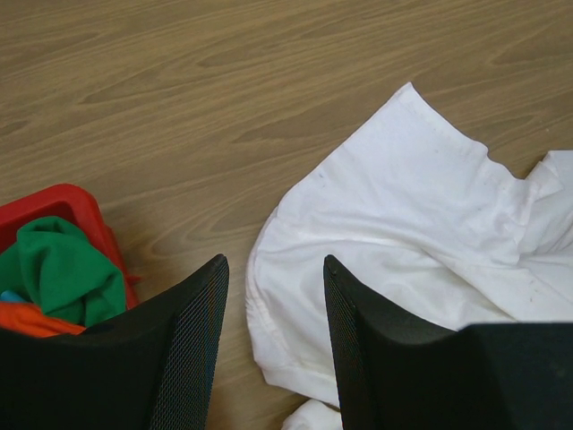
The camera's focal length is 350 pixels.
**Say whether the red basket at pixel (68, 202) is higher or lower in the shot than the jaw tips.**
Higher.

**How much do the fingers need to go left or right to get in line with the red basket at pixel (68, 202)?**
Left by 14.8 cm.

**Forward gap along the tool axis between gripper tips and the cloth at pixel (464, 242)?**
10.9 cm.

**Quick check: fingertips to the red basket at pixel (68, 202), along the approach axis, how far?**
8.4 cm.

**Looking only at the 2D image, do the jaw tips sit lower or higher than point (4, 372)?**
Higher.

